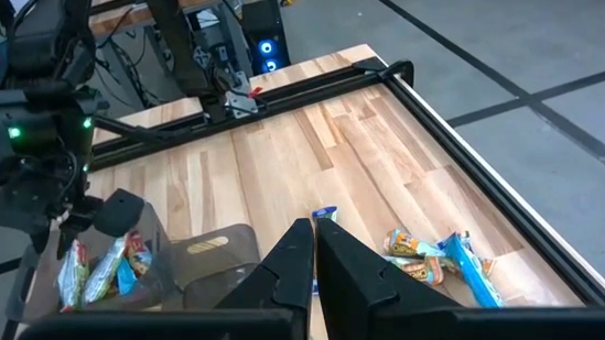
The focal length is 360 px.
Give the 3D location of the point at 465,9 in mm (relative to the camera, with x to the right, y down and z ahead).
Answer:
(1254, -1239, 2830)

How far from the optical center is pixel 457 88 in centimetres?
213.3

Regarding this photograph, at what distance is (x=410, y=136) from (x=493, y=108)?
156.7 centimetres

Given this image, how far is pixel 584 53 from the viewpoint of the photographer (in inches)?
86.02

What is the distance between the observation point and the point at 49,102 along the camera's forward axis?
344 mm

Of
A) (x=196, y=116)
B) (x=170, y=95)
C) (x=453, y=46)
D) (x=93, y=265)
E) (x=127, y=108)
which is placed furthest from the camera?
(x=453, y=46)

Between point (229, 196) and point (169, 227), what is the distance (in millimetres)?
114

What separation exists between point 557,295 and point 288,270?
1.586 feet

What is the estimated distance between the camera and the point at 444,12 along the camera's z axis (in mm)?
2845

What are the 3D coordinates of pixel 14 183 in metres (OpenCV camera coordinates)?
(-0.286, 0.013, 0.340)

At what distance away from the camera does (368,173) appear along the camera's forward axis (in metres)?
0.613

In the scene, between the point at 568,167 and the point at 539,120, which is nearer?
the point at 568,167

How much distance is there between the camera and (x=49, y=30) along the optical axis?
349 millimetres

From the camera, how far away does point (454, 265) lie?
446mm

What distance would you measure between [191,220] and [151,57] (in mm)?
2280

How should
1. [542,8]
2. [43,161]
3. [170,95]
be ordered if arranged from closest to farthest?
[43,161]
[170,95]
[542,8]

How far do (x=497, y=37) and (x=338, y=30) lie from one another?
114.8 centimetres

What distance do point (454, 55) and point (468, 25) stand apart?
439 mm

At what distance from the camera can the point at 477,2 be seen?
2870 mm

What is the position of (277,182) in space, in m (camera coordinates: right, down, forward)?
(-0.045, 0.022, 0.635)

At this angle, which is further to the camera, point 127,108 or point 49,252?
point 127,108

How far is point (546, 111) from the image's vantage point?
1.882m

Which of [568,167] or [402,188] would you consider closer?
[402,188]
